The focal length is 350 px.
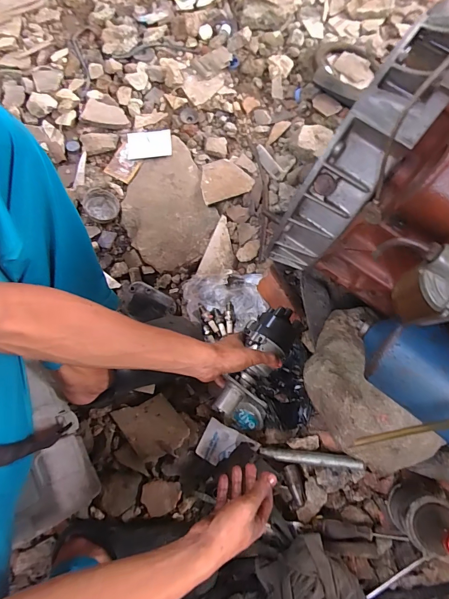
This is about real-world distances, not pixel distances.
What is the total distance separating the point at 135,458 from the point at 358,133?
24.83 inches

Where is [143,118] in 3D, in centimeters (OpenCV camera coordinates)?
(-20.4, -45.4, 87.0)

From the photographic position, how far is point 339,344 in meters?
0.54

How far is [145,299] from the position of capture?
0.70 meters

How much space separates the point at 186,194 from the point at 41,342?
1.656 feet

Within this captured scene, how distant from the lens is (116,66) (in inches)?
35.19

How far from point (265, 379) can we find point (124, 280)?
0.36 m

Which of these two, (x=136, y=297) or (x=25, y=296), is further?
(x=136, y=297)

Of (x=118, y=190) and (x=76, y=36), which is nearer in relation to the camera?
(x=118, y=190)

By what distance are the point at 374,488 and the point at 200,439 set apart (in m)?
0.33

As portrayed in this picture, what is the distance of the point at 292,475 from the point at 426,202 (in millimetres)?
502

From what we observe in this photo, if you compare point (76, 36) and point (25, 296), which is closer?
point (25, 296)

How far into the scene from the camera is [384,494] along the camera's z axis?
2.052 ft

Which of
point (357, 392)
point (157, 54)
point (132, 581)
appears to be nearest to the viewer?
point (132, 581)

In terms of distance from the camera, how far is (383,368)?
15.75 inches

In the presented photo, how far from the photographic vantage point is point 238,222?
2.575ft

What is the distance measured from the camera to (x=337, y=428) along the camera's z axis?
18.89 inches

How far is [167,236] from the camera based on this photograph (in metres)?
0.76

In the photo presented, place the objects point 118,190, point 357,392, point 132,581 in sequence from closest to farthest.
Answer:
point 132,581
point 357,392
point 118,190

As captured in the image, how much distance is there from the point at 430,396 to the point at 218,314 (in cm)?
40.6

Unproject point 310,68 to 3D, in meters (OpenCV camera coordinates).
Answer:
(0.213, -0.570, 0.855)

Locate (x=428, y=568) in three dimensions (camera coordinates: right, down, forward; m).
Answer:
(0.345, 0.455, 0.586)

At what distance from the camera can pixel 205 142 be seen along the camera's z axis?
2.755 ft
